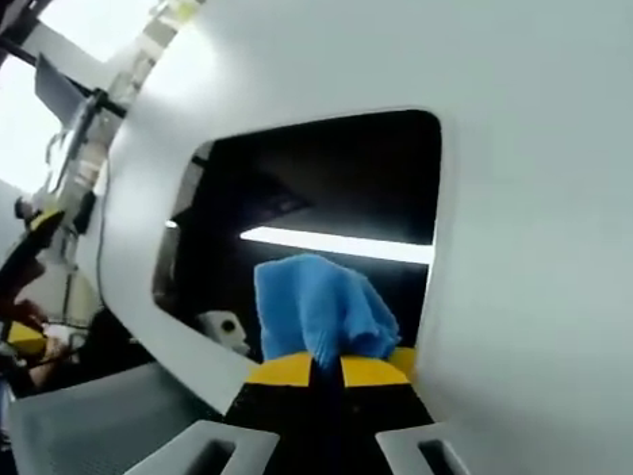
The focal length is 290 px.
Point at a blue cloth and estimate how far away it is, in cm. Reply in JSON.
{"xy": [319, 307], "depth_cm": 10.9}
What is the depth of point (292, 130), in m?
0.194
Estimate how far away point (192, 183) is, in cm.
24.6
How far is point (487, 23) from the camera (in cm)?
14.0
